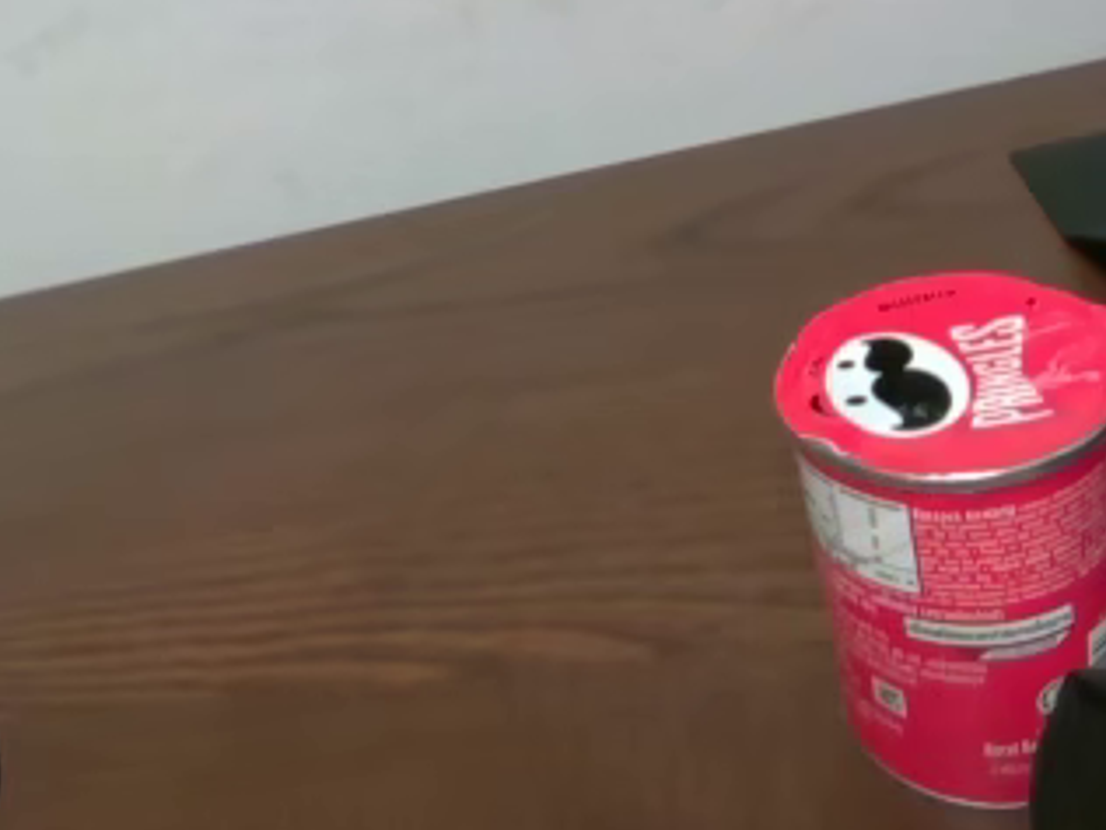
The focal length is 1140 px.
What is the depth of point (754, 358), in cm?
43.3
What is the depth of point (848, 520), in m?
0.233
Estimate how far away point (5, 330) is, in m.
0.685
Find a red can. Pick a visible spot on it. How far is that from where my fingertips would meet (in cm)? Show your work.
Where the fingertips would meet: pixel (493, 723), depth ≈ 9.5 cm
Red can: pixel (960, 376), depth ≈ 23.6 cm
Forward = object depth − fingertip depth = 23.6 − 9.5 = 14.1 cm
Right of the fingertips ≈ 9.6 cm
Down from the fingertips ≈ -2.2 cm
Straight-line distance = √(forward² + right² + down²) = √(14.1² + 9.6² + (-2.2)²) = 17.2 cm
